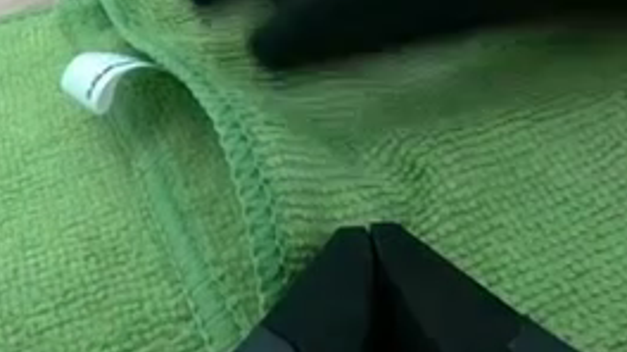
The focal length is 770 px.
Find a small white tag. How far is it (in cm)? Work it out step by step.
Location: (98, 79)
Endpoints: (75, 98), (128, 55)
Span in the image = √((128 - 75)² + (98 - 55)²) = 68 px
Physical span ≈ 1.4 cm
Depth = focal length × physical span / span in the image = 770 × 1.4 / 68 = 15.9 cm
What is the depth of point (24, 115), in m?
0.155
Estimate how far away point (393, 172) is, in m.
0.129
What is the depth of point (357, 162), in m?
0.129
